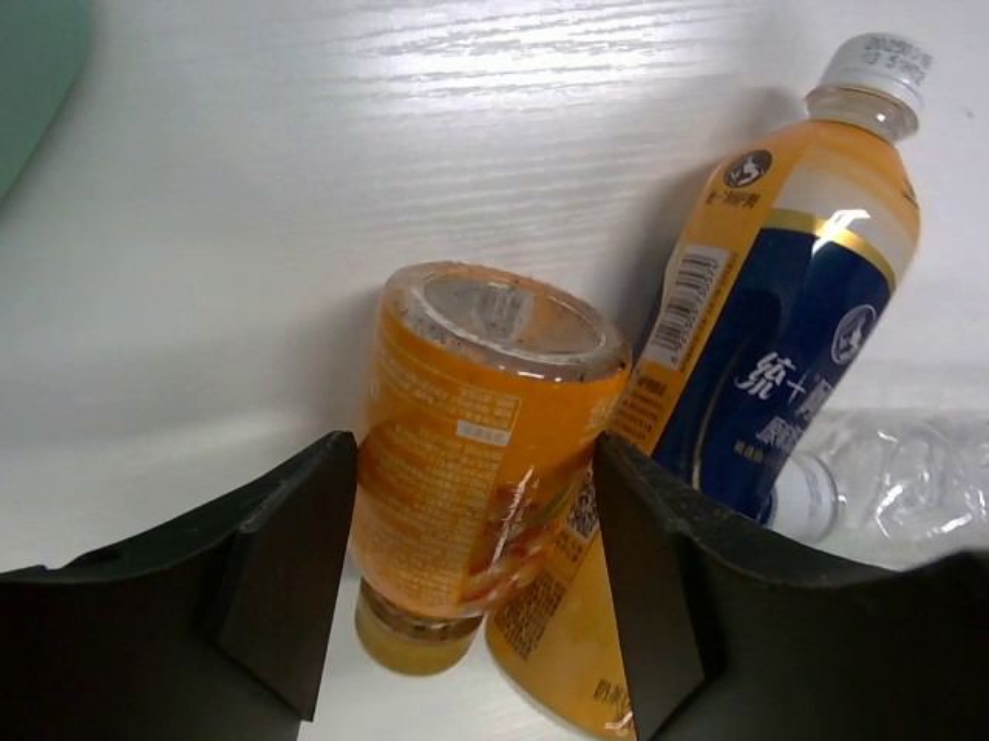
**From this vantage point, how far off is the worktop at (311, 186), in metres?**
about 0.177 metres

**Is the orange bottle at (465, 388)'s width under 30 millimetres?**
no

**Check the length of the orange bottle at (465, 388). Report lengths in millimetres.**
about 112 millimetres

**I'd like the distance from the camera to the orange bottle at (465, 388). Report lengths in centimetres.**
about 12.5 centimetres

